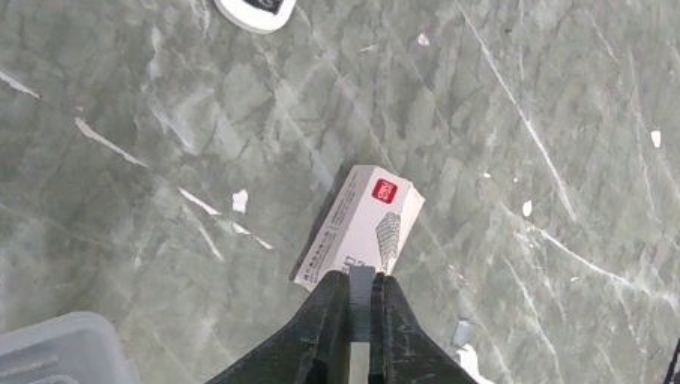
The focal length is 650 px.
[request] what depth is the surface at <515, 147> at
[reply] It's about 12.2 inches away.
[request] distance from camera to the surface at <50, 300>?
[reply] 8.6 inches or so.
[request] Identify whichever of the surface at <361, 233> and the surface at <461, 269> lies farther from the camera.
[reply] That would be the surface at <461, 269>.
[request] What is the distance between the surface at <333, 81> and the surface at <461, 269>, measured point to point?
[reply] Straight line: 4.0 inches.
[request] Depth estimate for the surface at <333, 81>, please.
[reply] About 10.6 inches.
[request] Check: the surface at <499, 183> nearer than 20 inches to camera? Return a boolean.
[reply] True
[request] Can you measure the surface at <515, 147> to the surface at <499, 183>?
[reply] It comes to 0.8 inches.
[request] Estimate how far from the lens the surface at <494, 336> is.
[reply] Estimated at 11.6 inches.
